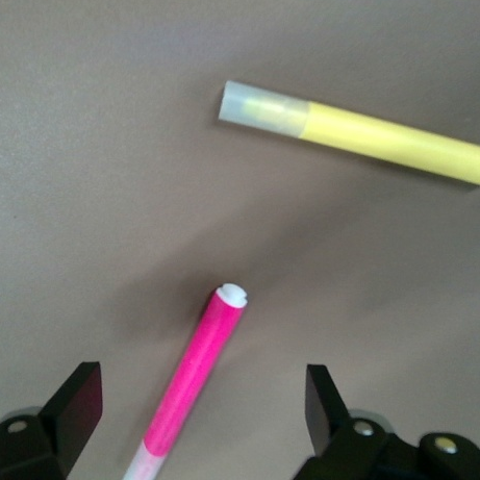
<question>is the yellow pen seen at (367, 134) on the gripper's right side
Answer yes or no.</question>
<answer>Yes.</answer>
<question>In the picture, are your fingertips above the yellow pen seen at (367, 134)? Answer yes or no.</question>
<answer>No.</answer>
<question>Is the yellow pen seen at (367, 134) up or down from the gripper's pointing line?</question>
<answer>Up.</answer>
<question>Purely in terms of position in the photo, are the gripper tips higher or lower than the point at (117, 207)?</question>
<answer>Lower.</answer>
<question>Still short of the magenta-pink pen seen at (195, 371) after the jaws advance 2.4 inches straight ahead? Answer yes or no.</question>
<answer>No.</answer>
